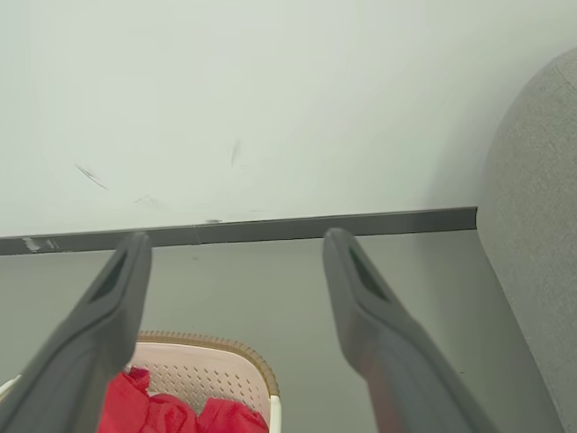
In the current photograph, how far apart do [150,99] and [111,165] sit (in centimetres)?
14.2

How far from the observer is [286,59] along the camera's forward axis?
21.17 inches

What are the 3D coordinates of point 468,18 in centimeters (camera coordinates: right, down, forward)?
(19.0, -21.1, 50.4)

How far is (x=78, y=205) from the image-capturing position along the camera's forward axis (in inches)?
28.02

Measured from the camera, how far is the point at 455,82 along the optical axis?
55.2 centimetres

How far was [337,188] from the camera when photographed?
2.187ft

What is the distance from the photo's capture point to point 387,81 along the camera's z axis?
553 mm

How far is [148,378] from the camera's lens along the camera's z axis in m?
0.474

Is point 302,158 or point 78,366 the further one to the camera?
point 302,158

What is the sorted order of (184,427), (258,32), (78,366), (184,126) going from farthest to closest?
(184,126) > (258,32) > (184,427) > (78,366)

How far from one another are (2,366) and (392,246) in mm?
636

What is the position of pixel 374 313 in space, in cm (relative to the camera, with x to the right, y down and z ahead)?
(1.6, 1.8, 8.3)

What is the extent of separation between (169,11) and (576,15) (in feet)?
1.425

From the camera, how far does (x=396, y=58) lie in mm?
535

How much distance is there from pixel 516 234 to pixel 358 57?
257 millimetres

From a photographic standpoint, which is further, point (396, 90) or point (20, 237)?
point (20, 237)

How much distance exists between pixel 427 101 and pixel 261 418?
1.390 ft

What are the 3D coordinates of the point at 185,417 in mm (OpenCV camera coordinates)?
(-107, 214, 443)

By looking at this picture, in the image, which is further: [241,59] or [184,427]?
[241,59]

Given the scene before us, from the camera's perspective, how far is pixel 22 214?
73.3cm

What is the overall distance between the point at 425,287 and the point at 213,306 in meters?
0.304

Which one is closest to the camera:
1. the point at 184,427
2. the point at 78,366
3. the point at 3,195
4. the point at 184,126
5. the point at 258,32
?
the point at 78,366

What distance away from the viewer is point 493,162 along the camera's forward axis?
498 mm
